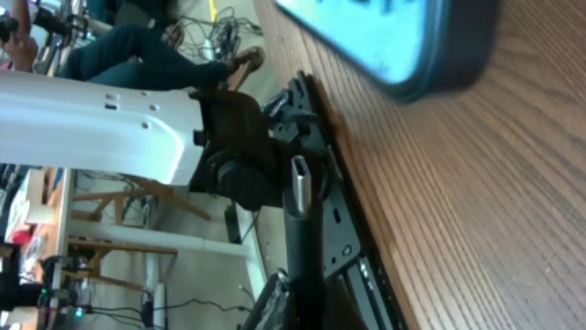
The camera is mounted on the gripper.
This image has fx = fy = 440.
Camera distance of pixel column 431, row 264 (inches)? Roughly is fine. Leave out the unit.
14
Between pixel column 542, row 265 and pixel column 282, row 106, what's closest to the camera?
pixel column 542, row 265
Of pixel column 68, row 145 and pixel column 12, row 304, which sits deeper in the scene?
pixel column 12, row 304
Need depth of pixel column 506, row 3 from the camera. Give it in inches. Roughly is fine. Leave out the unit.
14
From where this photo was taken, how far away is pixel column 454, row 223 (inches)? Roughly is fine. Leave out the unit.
14
